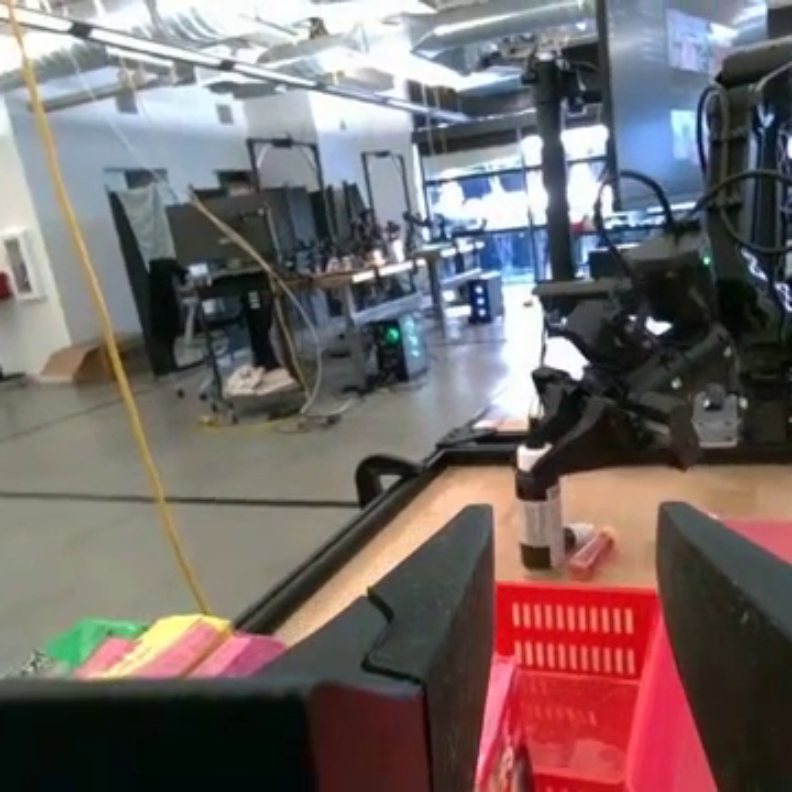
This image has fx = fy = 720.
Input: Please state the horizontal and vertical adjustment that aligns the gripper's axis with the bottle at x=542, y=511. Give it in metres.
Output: 0.018 right; 0.206 down
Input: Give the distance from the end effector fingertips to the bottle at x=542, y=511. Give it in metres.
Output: 0.436
